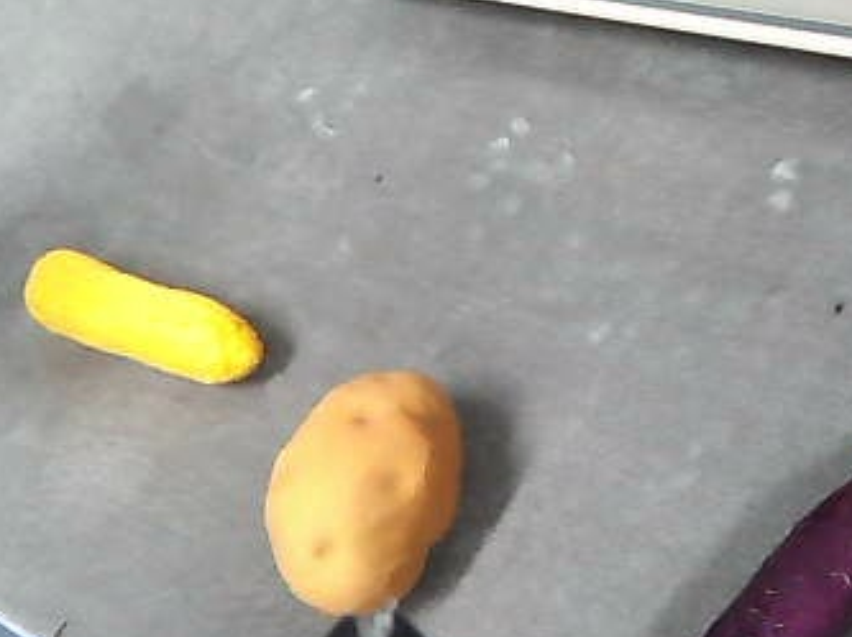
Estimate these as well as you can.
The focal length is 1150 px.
Query: 10 cm of clearance, enough for the tan potato?
a: Yes
b: No
Result: a
